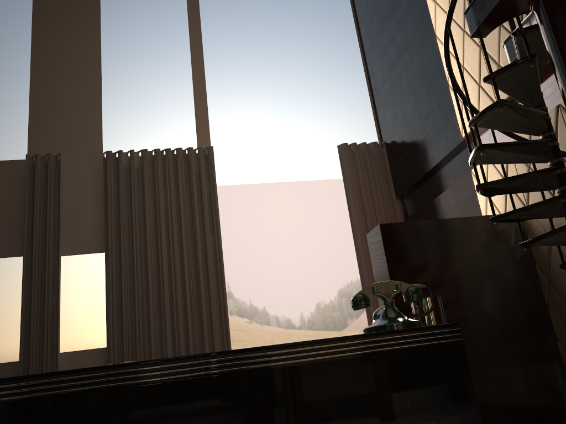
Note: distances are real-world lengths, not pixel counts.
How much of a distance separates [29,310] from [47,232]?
2.85ft

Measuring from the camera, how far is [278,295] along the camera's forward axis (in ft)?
21.2

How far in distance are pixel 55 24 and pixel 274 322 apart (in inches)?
192

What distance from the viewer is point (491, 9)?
2.52 metres

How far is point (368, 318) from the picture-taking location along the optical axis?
19.4 ft

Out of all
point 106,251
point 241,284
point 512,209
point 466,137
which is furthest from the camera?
point 241,284

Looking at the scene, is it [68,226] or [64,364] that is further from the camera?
[68,226]

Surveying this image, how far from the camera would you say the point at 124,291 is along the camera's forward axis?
215 inches

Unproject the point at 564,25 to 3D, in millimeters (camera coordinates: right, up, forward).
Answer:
(1261, 838, 2195)

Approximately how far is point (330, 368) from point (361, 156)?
18.5 feet

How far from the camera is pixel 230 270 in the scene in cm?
646

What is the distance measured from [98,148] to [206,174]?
136 centimetres

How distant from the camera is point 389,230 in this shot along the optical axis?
3.73 metres

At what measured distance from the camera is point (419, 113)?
18.3 ft

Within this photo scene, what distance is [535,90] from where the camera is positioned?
2.78 meters

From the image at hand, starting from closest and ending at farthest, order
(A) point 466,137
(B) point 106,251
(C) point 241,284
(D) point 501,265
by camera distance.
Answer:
(A) point 466,137
(D) point 501,265
(B) point 106,251
(C) point 241,284

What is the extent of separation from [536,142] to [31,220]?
5147 millimetres

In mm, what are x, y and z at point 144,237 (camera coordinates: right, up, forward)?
(-1611, -299, 5703)

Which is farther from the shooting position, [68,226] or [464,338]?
[68,226]

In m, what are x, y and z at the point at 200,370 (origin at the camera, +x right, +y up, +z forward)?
(-0.18, -0.34, 1.05)

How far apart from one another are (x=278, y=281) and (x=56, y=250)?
2726 mm

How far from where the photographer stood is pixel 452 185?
16.4 feet

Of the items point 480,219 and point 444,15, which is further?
point 444,15
